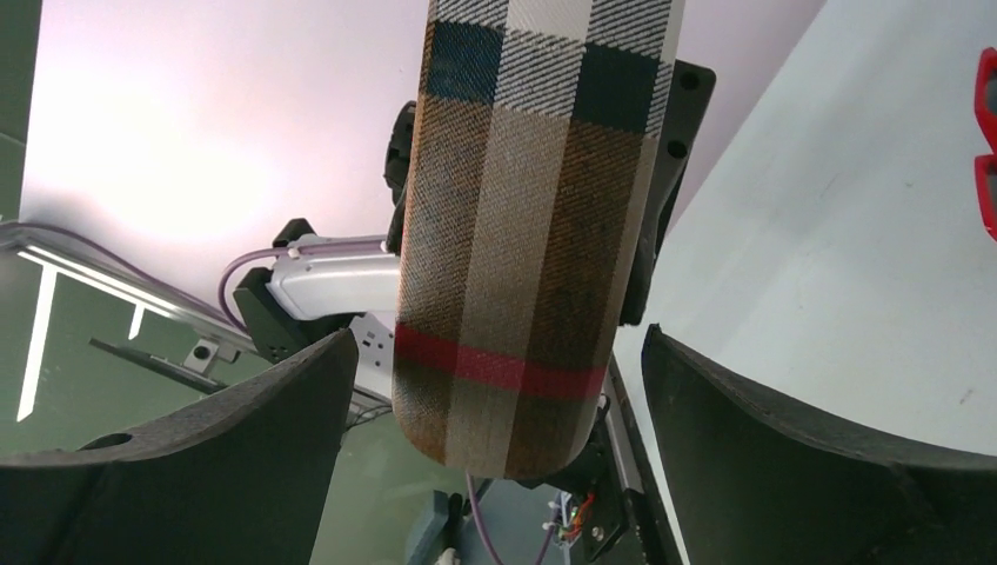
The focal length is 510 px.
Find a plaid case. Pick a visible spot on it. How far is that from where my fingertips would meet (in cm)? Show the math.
Where the fingertips would meet: at (497, 340), depth: about 14.9 cm
Plaid case: at (544, 81), depth: about 10.6 cm
Ahead = object depth - fingertip depth = 10.6 - 14.9 = -4.3 cm
Right of the fingertips: about 1.0 cm
Down from the fingertips: about -5.9 cm
Total distance = sqrt(ahead^2 + right^2 + down^2) = sqrt((-4.3)^2 + 1.0^2 + (-5.9)^2) = 7.4 cm
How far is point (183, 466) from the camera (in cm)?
6.7
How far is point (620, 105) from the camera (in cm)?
10.7
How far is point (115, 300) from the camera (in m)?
0.86
